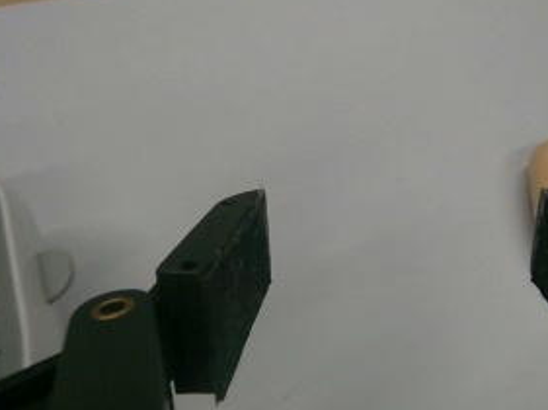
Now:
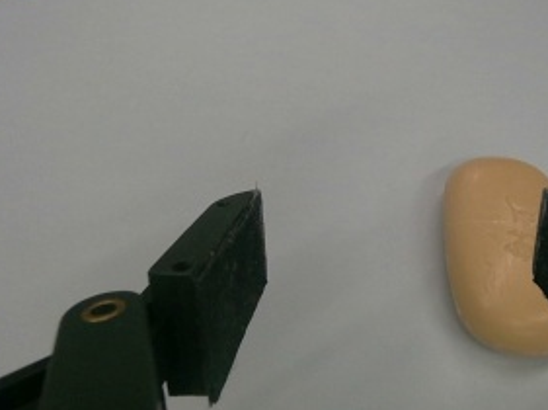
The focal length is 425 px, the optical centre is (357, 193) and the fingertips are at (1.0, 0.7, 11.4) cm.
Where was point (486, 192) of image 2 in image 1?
out of view
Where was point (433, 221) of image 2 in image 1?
[521, 195]
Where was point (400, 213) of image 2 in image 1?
[487, 186]
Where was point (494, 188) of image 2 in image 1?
out of view
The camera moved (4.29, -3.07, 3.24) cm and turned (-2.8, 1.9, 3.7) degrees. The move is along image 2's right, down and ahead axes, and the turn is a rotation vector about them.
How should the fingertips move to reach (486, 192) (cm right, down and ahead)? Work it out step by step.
In image 1: out of view, so can't triangulate
Depth by eye ~ 18.7 cm
Right of the camera = (x - centre x) * depth / focal length = (486 - 357) * 18.7 / 425 = 5.7 cm
Down from the camera = (y - centre y) * depth / focal length = (192 - 193) * 18.7 / 425 = 0.0 cm
From the fingertips = (right, down, depth) - fingertips = (5.7, 0.0, 18.7) - (1.0, 0.7, 11.4) = (4.7, -0.7, 7.3) cm
Would closing now pinch that exact spot? no
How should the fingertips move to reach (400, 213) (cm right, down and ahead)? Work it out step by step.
In image 1: (487, 186)
Lens distortion: small
With the camera's turn undone = (487, 186) rotated by (2.8, -1.9, -3.7) degrees = (471, 157)
Shift in x = 471 - 400 = 71 px
Pixels from centre = 471 - 357 = 114 px
Depth = (focal length * move right - pixels from centre * move ahead) / shift = (425 * 4.29 - 114 * 3.24) / 71 = (1823.25 - 369.36) / 71 = 1453.89 / 71 = 20.5 cm
Right of the camera = (x - centre x) * depth / focal length = (400 - 357) * 20.5 / 425 = 2.1 cm
Down from the camera = (y - centre y) * depth / focal length = (213 - 193) * 20.5 / 425 = 1.0 cm
From the fingertips = (right, down, depth) - fingertips = (2.1, 1.0, 20.5) - (1.0, 0.7, 11.4) = (1.1, 0.3, 9.1) cm
Would closing now pinch that exact spot? no
